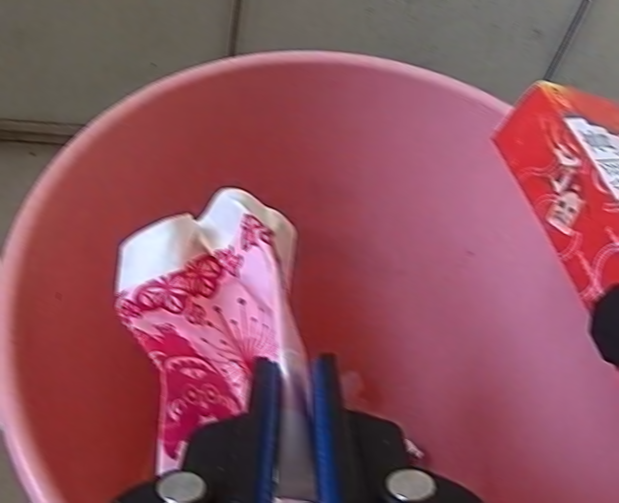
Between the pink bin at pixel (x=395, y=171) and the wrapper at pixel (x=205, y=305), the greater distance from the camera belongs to the pink bin.
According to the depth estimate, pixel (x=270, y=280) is 134 mm from the camera.
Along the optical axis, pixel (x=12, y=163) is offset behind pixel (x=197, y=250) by 584 mm.
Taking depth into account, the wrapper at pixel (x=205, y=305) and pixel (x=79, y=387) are 57 mm apart.
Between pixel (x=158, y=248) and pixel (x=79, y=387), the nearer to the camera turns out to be pixel (x=158, y=248).
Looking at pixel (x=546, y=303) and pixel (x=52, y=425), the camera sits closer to pixel (x=52, y=425).
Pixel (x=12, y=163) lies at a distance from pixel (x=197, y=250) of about 706 mm.
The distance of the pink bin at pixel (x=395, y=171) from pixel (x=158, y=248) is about 144 mm.
